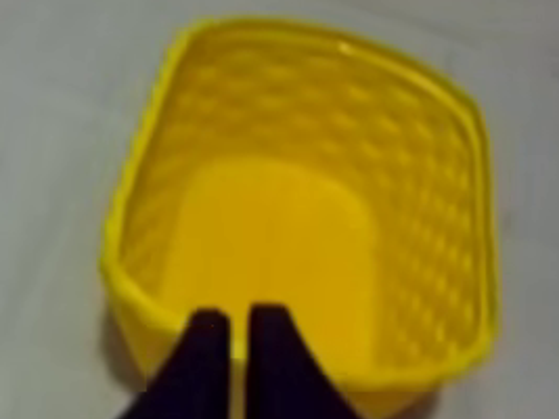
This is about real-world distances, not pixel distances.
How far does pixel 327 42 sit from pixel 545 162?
22.5 cm

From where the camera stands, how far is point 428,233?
463mm

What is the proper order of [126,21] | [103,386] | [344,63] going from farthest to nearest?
[126,21]
[344,63]
[103,386]

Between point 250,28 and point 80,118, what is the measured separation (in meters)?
0.139

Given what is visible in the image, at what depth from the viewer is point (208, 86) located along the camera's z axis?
1.537 feet

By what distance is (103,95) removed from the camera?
53.5 centimetres

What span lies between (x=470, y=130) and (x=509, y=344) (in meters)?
0.136

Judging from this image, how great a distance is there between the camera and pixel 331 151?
1.698 ft

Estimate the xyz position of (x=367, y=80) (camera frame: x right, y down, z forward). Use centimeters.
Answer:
(5.2, -7.6, 47.7)

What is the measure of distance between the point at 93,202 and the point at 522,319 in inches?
10.87

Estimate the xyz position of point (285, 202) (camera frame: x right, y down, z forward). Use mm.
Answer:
(4, -5, 508)

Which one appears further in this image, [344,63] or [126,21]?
[126,21]

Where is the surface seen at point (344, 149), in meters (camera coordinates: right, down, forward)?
(0.041, -0.038, 0.513)

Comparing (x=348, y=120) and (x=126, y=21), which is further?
(x=126, y=21)

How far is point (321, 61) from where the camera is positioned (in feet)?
1.552

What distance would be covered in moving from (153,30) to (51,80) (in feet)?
0.307

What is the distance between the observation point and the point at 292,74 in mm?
481

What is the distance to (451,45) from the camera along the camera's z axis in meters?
0.655

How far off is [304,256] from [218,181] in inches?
2.82

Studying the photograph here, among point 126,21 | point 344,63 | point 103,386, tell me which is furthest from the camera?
point 126,21

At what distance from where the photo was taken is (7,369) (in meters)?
0.402

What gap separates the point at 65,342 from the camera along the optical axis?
1.376 feet

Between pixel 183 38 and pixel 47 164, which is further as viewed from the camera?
pixel 47 164
